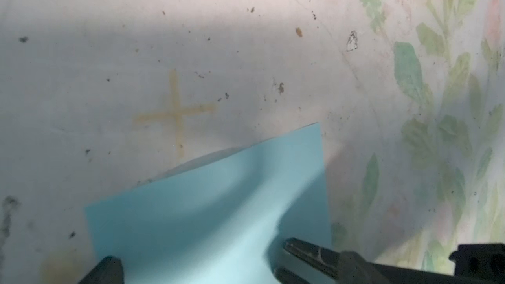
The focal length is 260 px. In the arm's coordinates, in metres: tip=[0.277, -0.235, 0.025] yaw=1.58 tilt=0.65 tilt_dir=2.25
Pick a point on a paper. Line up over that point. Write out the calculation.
Paper: pixel (195, 231)
Spot straight below the gripper: (212, 238)
Offset right in the picture ≈ -0.007 m
Offset up in the picture ≈ 0.005 m
Picture right, in the arm's axes = (cos(yaw), sin(yaw)) = (cos(1.58), sin(1.58)) = (-0.009, 1.000)
Picture up, in the arm's axes = (-sin(yaw), cos(yaw)) = (-1.000, -0.009)
Move = offset right · picture right + offset up · picture up = -0.007 · (-0.009, 1.000) + 0.005 · (-1.000, -0.009) = (-0.005, -0.007) m
Goal = tip + move = (0.277, -0.235) + (-0.005, -0.007) = (0.272, -0.242) m
Distance to move = √((-0.005)² + (-0.007)²) = 0.009 m
Already lined up (within 0.02 m)? 0.009 < 0.02, so yes
